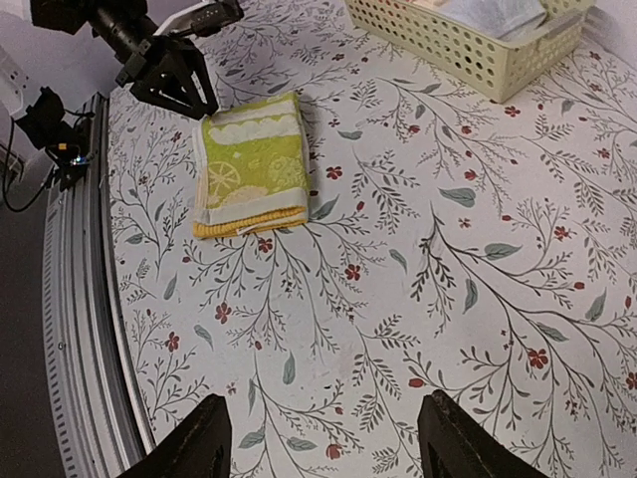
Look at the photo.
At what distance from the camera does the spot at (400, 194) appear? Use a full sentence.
Along the camera's viewing axis, the spot at (400, 194) is 29.4 cm out.
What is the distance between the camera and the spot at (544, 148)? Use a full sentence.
The z-distance from the camera to the spot at (544, 148) is 27.0 cm.
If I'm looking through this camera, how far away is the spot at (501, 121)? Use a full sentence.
Relative to the camera, the spot at (501, 121) sits at a depth of 29.7 cm.
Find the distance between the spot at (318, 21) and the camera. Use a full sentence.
In camera coordinates, the spot at (318, 21) has a depth of 47.6 cm.
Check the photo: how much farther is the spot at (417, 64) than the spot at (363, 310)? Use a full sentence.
Relative to the camera, the spot at (417, 64) is deeper than the spot at (363, 310) by 10.5 cm.
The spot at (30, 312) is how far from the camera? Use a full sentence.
The depth of the spot at (30, 312) is 38.7 cm.
